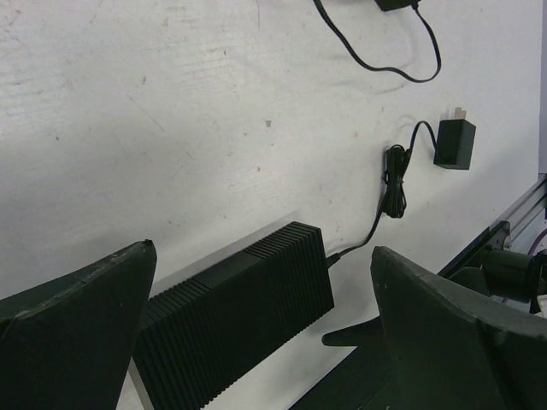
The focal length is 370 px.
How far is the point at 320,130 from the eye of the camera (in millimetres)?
281

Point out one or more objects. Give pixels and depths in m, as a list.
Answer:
- ribbed black box (247,308): 0.221 m

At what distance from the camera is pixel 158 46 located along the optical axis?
0.644 feet

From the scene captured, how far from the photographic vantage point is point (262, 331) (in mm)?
231

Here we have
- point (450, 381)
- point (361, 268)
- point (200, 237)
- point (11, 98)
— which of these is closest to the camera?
point (450, 381)

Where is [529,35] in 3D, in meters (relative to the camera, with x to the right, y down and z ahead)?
(0.373, -0.247, 0.535)

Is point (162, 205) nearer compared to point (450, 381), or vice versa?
point (450, 381)

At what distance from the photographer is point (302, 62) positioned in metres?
0.262

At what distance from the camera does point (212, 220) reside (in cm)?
22.9

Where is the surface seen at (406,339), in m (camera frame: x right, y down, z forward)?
(0.039, 0.040, 0.108)

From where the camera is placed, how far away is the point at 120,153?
0.623 ft

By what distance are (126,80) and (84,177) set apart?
53mm

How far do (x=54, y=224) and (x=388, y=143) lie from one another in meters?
0.275

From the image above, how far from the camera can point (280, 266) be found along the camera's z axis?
0.772 ft

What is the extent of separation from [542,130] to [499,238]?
0.260 m

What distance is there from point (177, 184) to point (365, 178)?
6.92 inches

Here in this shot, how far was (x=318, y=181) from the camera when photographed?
286mm
